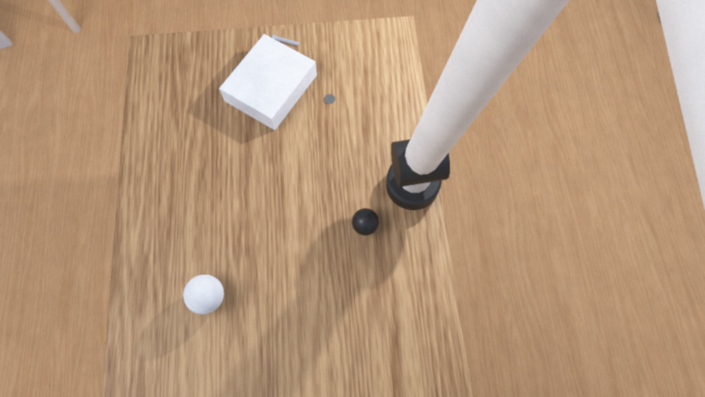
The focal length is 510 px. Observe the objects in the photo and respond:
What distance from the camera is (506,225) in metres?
1.50

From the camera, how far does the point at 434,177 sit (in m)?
0.73

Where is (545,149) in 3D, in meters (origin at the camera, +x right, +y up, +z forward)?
(0.601, 0.153, 1.588)

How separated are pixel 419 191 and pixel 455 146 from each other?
2.747 ft

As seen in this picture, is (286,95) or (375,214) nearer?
(375,214)

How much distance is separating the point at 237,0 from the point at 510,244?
122.9 cm

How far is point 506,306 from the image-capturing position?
56.02 inches

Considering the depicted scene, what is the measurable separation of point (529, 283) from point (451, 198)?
33.0 cm

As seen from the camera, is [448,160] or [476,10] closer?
[476,10]

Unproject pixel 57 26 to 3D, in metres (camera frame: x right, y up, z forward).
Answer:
(-1.010, 0.588, 1.746)

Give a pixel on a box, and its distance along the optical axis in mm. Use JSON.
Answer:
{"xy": [268, 81], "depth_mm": 858}

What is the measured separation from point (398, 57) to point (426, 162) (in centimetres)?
34.0

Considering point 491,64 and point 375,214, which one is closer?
point 491,64

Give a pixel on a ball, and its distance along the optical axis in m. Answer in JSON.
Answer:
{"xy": [203, 294], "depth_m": 0.722}

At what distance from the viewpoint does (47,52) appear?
1.71m

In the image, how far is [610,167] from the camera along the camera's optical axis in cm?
156.7

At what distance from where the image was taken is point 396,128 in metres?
0.88

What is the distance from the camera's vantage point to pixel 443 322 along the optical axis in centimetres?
76.3

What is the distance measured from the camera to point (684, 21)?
17.5 centimetres
